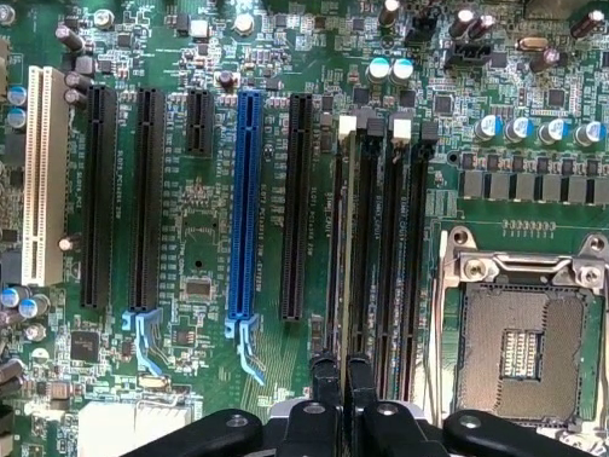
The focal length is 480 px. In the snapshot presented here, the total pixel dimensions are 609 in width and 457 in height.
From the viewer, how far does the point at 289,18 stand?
19.7cm

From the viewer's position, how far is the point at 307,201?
19.4 centimetres

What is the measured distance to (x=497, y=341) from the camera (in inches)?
7.66

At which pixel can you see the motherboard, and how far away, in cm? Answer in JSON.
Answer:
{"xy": [192, 232], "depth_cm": 19.8}

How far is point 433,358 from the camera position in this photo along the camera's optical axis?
0.20 m

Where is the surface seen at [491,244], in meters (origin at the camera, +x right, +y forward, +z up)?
(0.077, 0.196, -0.007)

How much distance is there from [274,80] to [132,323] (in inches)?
4.45

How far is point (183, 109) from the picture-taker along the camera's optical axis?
0.20m

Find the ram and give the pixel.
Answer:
(343, 244)

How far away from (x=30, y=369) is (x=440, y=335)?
0.17 metres

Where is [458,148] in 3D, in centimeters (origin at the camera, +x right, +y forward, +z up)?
(6.3, 19.6, 3.3)

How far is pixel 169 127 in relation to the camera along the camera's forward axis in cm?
19.8

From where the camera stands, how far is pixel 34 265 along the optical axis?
185 mm

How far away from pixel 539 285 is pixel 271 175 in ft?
0.39

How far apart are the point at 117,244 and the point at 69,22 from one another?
3.73 inches

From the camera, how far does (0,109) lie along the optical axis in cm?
19.8
